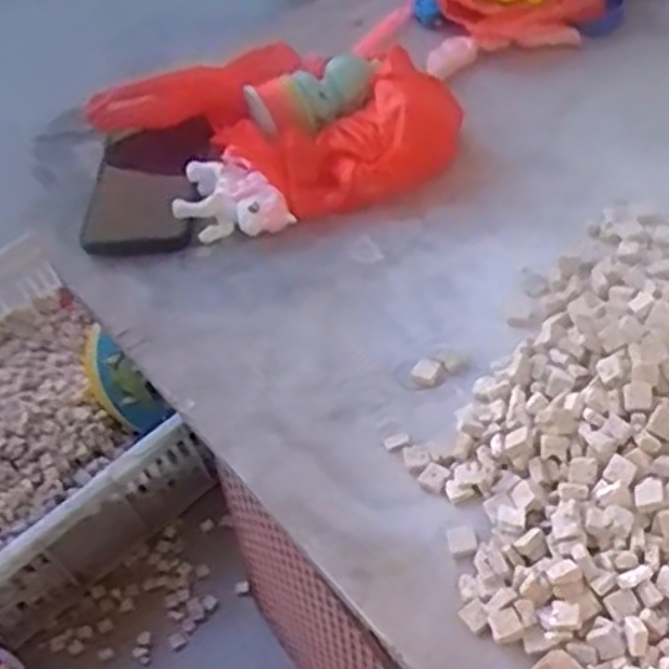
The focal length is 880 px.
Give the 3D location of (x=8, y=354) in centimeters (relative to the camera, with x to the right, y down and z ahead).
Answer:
(-41.3, 3.6, 123.7)

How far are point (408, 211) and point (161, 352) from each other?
21.2 cm

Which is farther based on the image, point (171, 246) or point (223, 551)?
point (223, 551)

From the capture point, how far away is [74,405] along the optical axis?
112.1 centimetres

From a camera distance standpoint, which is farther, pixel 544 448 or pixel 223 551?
pixel 223 551

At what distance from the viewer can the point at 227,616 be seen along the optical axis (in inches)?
41.81

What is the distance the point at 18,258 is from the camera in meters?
1.21

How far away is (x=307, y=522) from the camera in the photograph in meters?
0.54

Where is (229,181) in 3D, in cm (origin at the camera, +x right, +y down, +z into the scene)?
(-7.4, -10.9, 71.3)

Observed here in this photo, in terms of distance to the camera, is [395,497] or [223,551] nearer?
[395,497]

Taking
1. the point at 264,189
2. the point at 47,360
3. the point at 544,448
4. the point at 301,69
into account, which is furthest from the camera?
the point at 47,360

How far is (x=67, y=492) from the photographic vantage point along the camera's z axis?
3.354 ft

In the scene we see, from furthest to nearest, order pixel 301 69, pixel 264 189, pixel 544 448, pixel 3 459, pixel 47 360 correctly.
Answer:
pixel 47 360 → pixel 3 459 → pixel 301 69 → pixel 264 189 → pixel 544 448

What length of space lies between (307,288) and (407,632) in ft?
0.94

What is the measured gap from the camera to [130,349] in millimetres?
660

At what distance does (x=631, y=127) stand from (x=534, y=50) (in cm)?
14.4

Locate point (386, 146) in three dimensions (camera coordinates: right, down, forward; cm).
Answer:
(4.3, -13.7, 69.7)

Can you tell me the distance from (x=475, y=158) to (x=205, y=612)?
0.65 meters

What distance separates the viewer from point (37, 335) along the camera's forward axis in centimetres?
127.3

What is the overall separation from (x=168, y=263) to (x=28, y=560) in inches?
18.76

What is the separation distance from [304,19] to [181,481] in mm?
546

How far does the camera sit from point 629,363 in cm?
51.1

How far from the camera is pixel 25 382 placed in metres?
1.16
